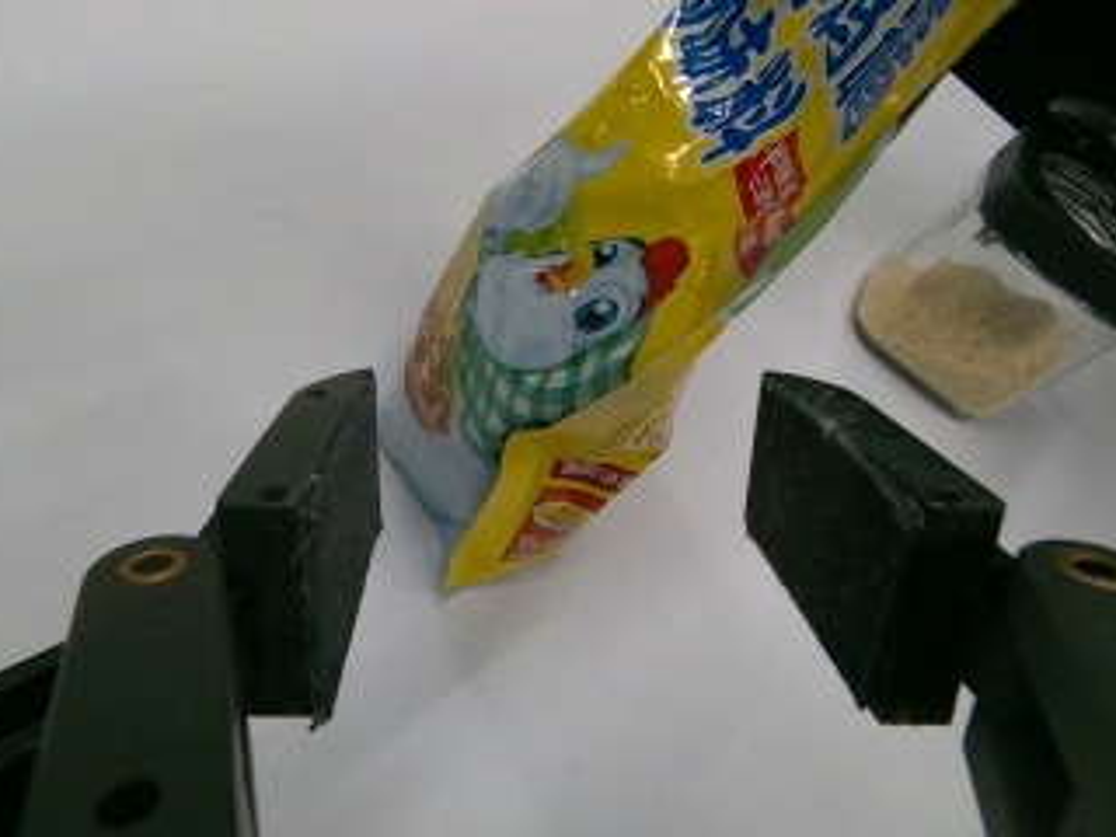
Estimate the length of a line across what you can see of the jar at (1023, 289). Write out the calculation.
Actual span ≈ 7.4 cm
Endpoints: (952, 203), (1084, 361)
Span in pixels = √((1084 − 952)² + (361 − 203)²) = 206 px
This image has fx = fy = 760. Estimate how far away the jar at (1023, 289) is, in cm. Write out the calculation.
Depth = focal length × actual span ÷ span in pixels = 760 × 7.4 ÷ 206 = 27.3 cm
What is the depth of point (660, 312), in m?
0.132
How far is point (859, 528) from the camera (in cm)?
8.0
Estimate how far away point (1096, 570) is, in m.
0.069
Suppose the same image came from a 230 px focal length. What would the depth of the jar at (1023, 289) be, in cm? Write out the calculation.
Depth = focal length × actual span ÷ span in pixels = 230 × 7.4 ÷ 206 = 8.3 cm
